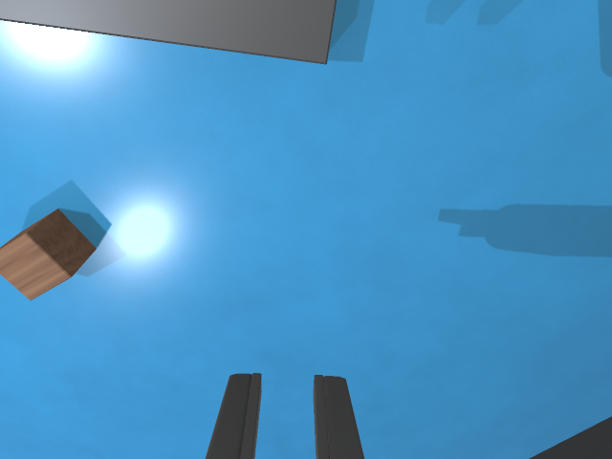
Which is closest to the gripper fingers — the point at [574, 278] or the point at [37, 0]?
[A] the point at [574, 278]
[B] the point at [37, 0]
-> B
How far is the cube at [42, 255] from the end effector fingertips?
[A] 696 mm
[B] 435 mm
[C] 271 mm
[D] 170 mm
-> D
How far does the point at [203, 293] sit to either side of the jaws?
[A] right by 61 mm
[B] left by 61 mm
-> B
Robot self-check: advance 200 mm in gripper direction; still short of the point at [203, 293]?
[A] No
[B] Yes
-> A
